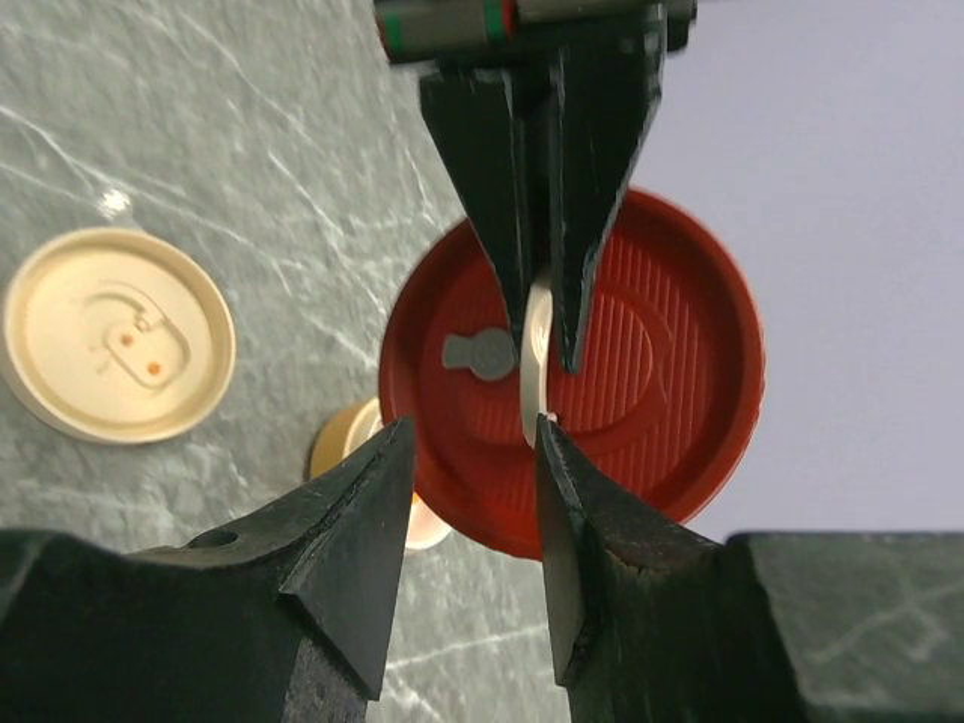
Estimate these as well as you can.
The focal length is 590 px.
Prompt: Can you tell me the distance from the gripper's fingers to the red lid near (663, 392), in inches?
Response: 2.3 inches away.

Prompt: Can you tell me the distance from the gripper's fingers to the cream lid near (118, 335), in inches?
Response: 10.4 inches away.

